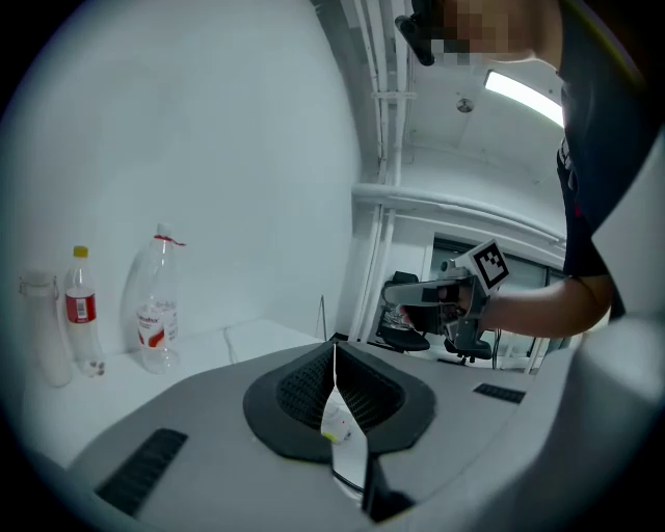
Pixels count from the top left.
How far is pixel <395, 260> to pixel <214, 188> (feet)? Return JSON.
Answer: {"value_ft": 6.7}
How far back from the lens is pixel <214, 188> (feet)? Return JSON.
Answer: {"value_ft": 1.2}
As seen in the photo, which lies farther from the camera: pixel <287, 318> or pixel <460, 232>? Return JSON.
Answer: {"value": "pixel <460, 232>"}
